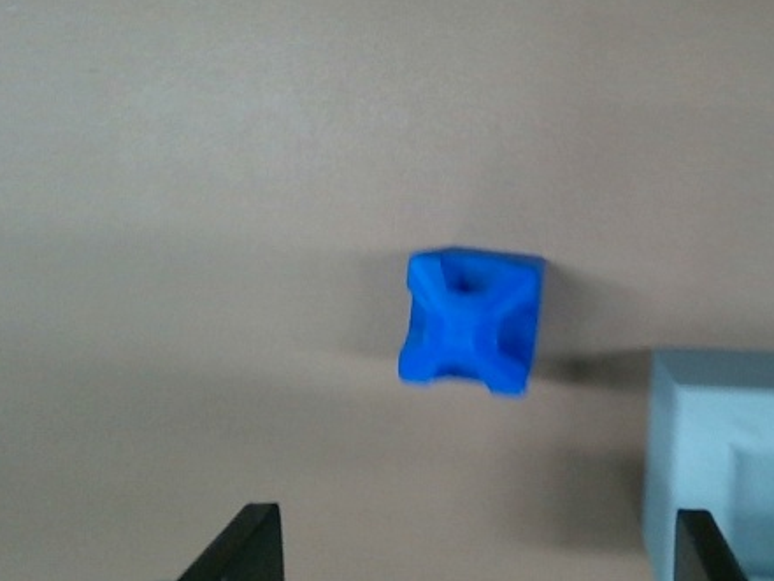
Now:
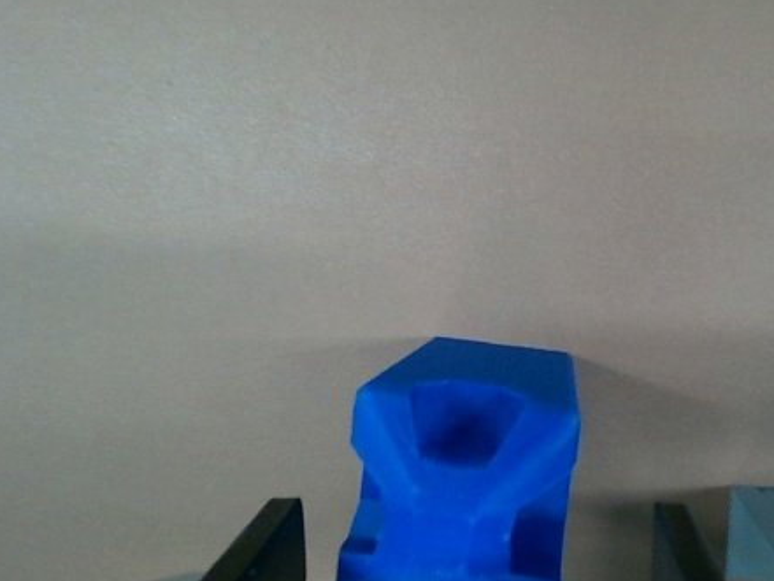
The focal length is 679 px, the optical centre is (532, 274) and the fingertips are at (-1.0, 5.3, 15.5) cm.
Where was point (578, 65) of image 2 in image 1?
[548, 58]
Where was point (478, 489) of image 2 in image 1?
[481, 310]
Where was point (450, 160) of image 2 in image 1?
[460, 125]
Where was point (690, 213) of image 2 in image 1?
[627, 160]
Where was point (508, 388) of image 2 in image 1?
[499, 262]
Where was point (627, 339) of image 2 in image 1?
[582, 246]
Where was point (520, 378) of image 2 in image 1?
[507, 259]
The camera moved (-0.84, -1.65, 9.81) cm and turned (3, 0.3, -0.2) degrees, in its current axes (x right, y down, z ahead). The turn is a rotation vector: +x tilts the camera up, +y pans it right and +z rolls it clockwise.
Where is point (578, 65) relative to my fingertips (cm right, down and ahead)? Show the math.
Same point in image 1: (548, 58)
Lens distortion: small
Corrected for the turn = (548, 58) rotated by (-3, -0.3, 0.2) degrees = (545, 97)
Parallax in x = 545 − 578 = -33 px
Pixels from centre = 545 − 532 = 13 px
Depth = (focal length × move right − pixels from centre × move ahead) ÷ parallax = (679 × (-0.84) − 13 × 9.81) ÷ (-33) = (-570.36 − 127.53) ÷ (-33) = -697.89 ÷ (-33) = 21.1 cm
Right of the camera = (x − centre x) × depth ÷ focal length = (578 − 532) × 21.1 ÷ 679 = 1.4 cm
Down from the camera = (y − centre y) × depth ÷ focal length = (65 − 274) × 21.1 ÷ 679 = -6.5 cm
From the fingertips = (right, down, depth) − fingertips = (1.4, -6.5, 21.1) − (-1.0, 5.3, 15.5) = (2.4, -11.8, 5.6) cm
Is that point where the fingertips would close? no
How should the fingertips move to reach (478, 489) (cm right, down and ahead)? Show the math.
Same point in image 1: (481, 310)
Lens distortion: small
Corrected for the turn = (481, 310) rotated by (-3, -0.3, 0.2) degrees = (477, 346)
Parallax in y = 346 − 489 = -143 px
Pixels from centre = 346 − 274 = 72 px
Depth = (focal length × move down − pixels from centre × move ahead) ÷ parallax = (679 × (-1.65) − 72 × 9.81) ÷ (-143) = (-1120.35 − 706.32) ÷ (-143) = -1826.67 ÷ (-143) = 12.8 cm
Right of the camera = (x − centre x) × depth ÷ focal length = (478 − 532) × 12.8 ÷ 679 = -1.0 cm
Down from the camera = (y − centre y) × depth ÷ focal length = (489 − 274) × 12.8 ÷ 679 = 4.1 cm
From the fingertips = (right, down, depth) − fingertips = (-1.0, 4.1, 12.8) − (-1.0, 5.3, 15.5) = (0.0, -1.2, -2.7) cm
Is that point where the fingertips would close? maybe
